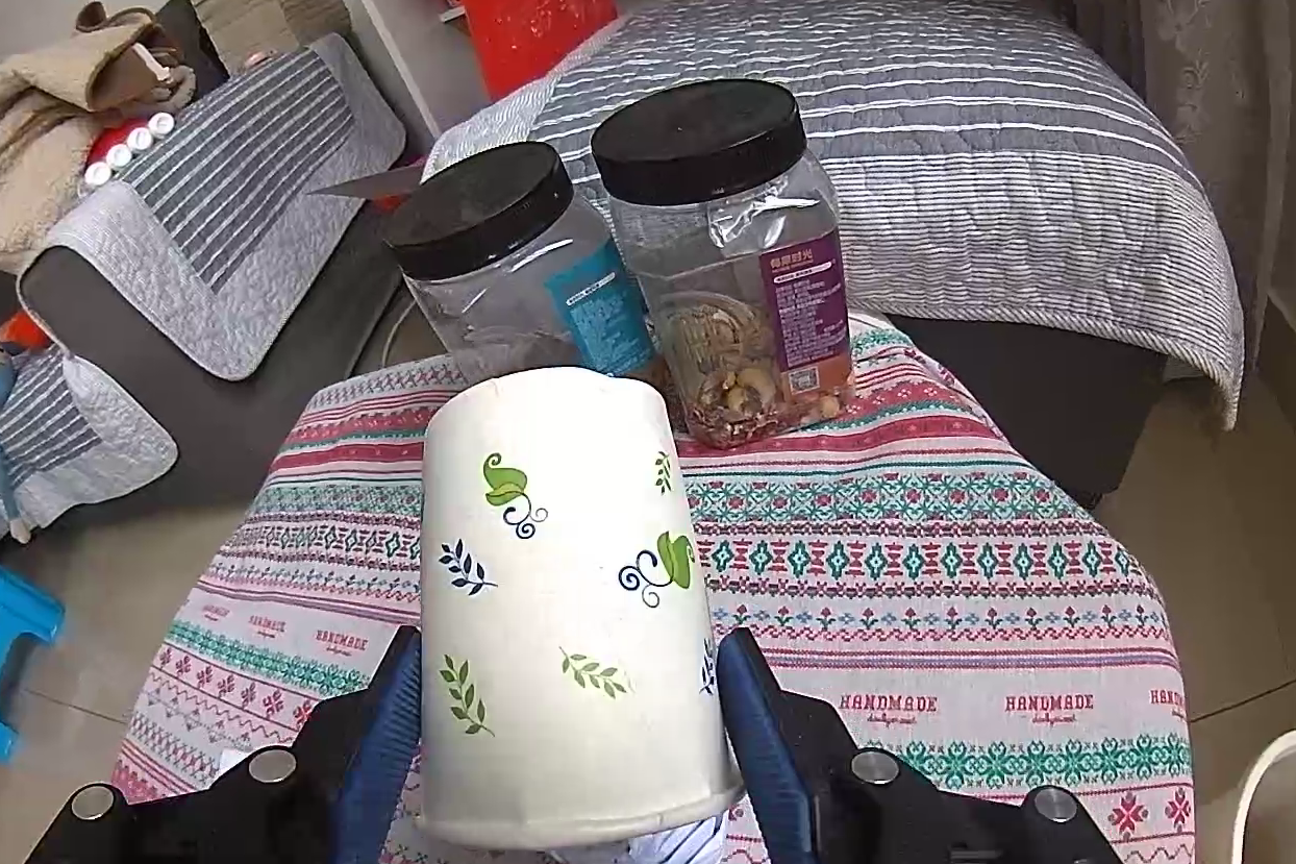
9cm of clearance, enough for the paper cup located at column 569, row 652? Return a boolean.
True
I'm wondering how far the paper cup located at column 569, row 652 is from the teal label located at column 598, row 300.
Approximately 22.8cm
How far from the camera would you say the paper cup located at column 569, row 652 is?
Approximately 10.0cm
